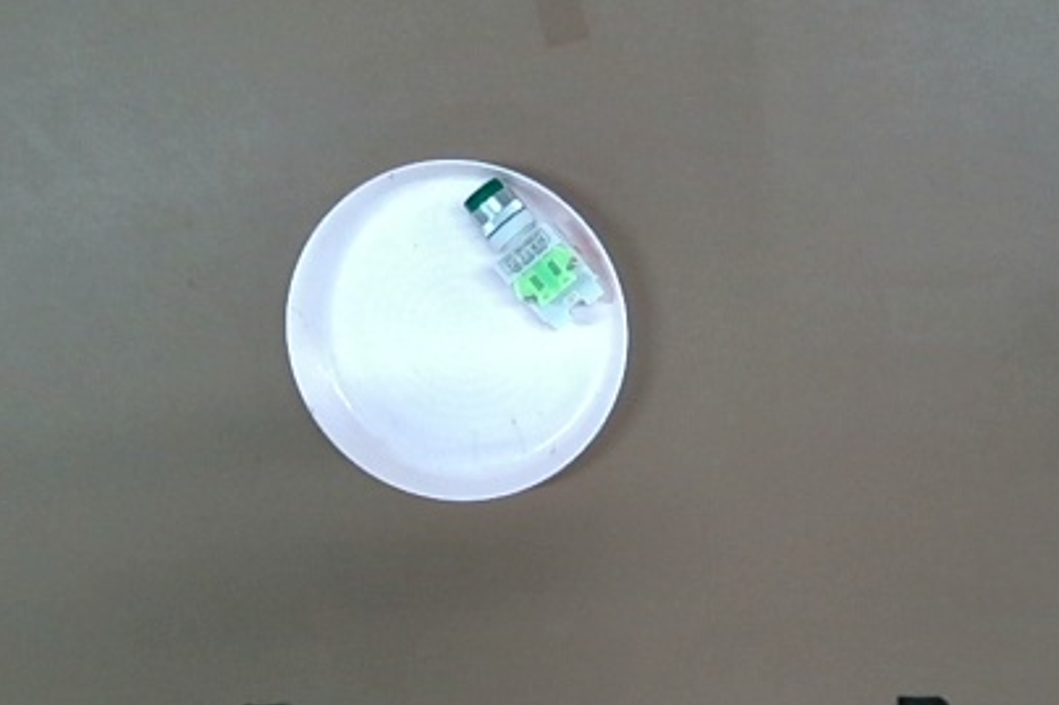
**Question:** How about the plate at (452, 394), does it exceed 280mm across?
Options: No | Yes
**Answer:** No

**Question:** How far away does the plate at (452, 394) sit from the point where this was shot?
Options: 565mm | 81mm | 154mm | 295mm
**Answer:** 565mm

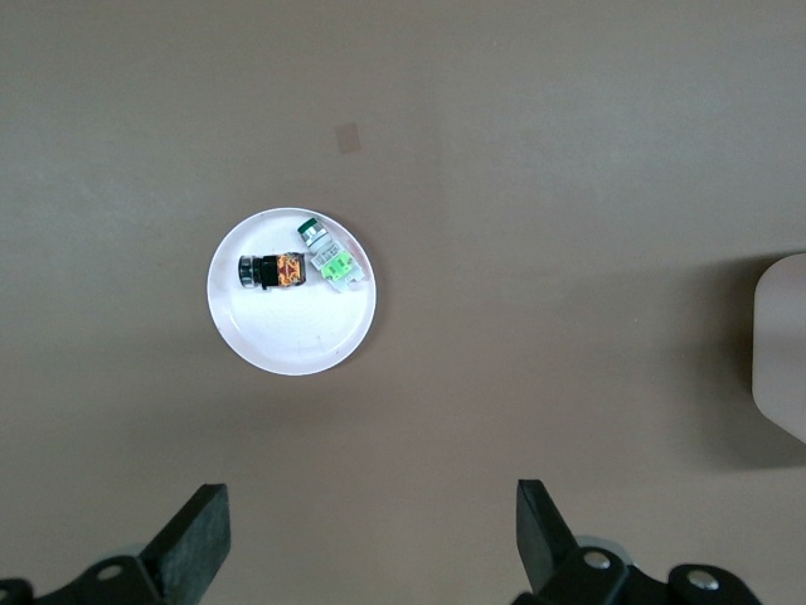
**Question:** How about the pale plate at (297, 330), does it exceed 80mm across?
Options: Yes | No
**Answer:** Yes

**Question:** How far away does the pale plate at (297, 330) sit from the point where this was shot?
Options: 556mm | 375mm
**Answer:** 556mm

